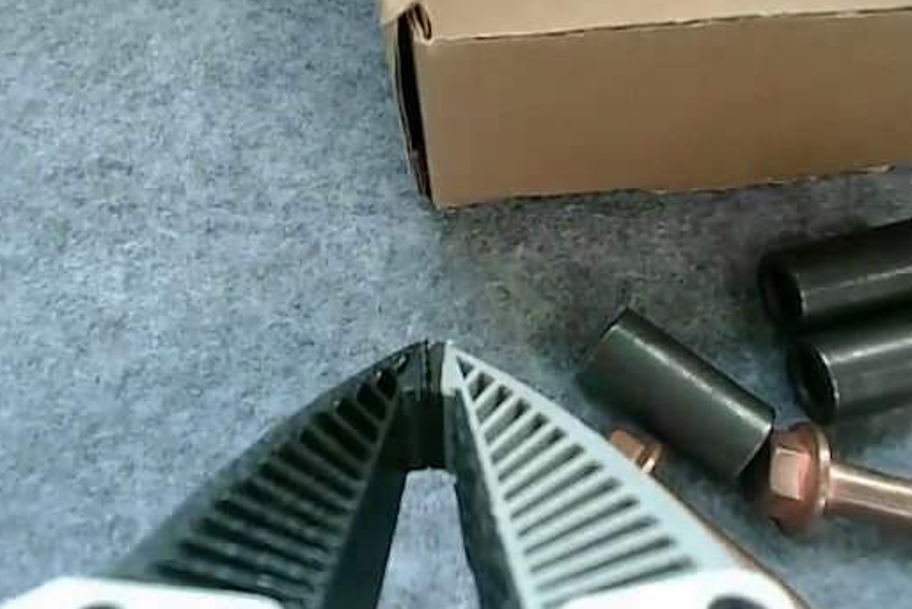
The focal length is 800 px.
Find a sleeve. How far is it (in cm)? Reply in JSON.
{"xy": [680, 391], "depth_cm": 14.7}
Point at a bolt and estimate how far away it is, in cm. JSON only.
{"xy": [896, 494], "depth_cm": 14.3}
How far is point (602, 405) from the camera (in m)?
0.161
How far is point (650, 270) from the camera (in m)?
0.171
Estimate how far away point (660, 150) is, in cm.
15.8
